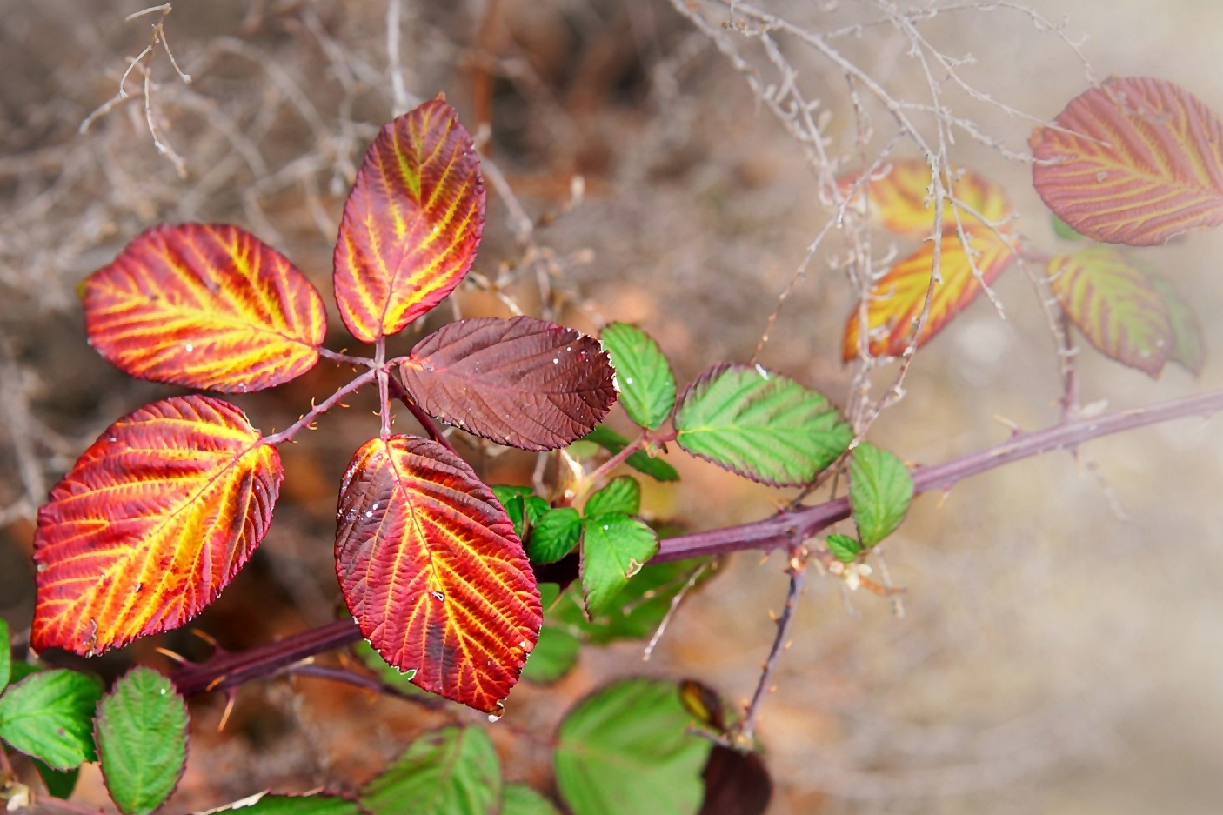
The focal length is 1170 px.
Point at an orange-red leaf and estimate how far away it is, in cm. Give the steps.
Position in the image: (433, 571)
Edge pixels: (373, 439), (497, 706)
Apparent size = sqrt((497 - 373)^2 + (706 - 439)^2) = 294 px
Physical size: about 4.8 cm
Depth = focal length * physical size / apparent size = 1170 * 4.8 / 294 = 19.1 cm
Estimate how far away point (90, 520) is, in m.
0.194
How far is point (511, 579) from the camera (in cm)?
19.1
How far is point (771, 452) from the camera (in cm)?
21.2
